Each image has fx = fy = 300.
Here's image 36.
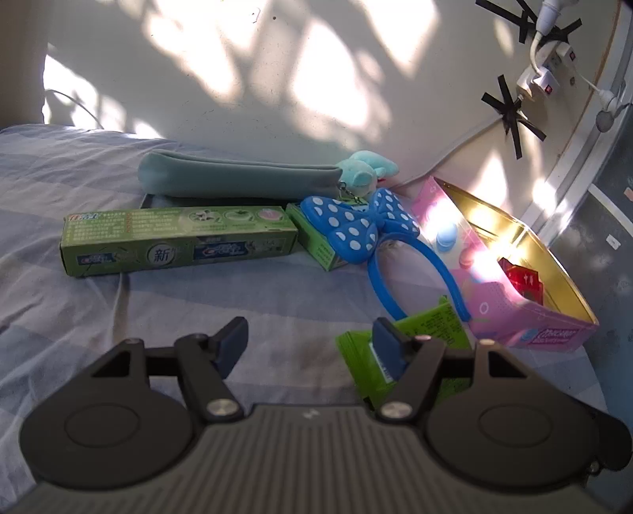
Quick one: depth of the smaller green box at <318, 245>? 28.2 centimeters
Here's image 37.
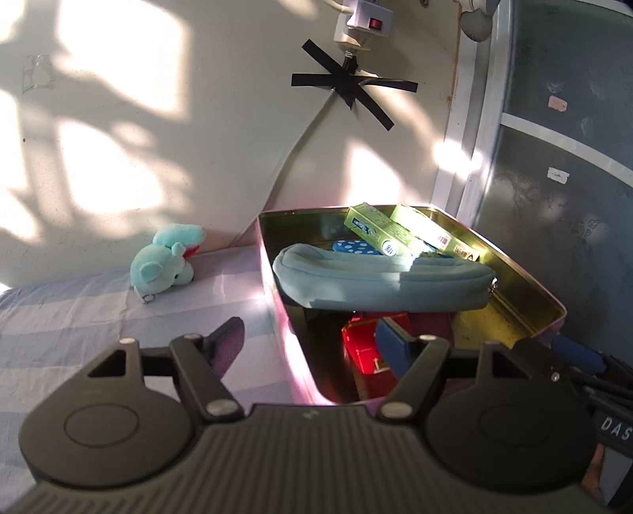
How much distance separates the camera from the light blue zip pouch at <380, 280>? 24.2 centimeters
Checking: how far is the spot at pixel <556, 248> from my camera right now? 36.4 centimeters
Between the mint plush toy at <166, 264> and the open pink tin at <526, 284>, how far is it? 44.5 centimeters
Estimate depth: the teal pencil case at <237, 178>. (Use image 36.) 25.7 centimeters
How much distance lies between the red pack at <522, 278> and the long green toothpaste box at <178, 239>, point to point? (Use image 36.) 38.2 centimeters
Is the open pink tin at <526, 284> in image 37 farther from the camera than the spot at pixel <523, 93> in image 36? no
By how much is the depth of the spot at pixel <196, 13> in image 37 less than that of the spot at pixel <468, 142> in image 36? 22.7 centimeters
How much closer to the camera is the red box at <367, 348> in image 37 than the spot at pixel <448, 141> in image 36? 25.4 centimeters
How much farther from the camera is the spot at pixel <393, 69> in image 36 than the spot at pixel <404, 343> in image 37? 26.7 centimeters
